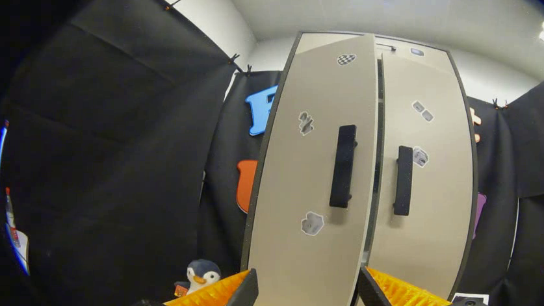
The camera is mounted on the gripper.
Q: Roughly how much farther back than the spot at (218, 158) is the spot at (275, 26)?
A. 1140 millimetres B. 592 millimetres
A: B.
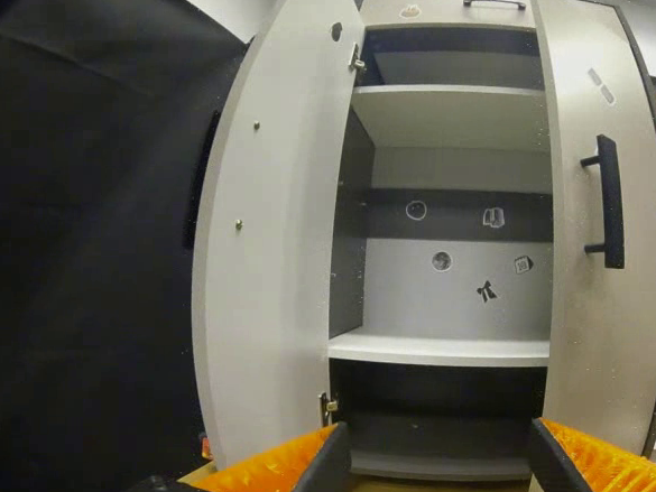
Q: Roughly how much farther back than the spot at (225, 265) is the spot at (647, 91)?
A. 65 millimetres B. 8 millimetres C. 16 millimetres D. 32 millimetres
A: A.
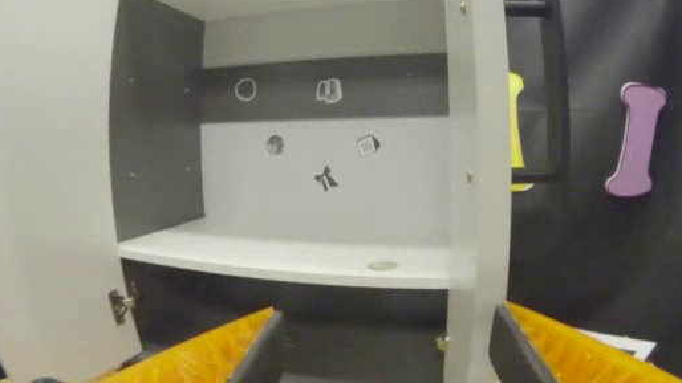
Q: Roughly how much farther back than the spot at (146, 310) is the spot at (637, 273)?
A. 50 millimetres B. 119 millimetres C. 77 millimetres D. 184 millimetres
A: D.
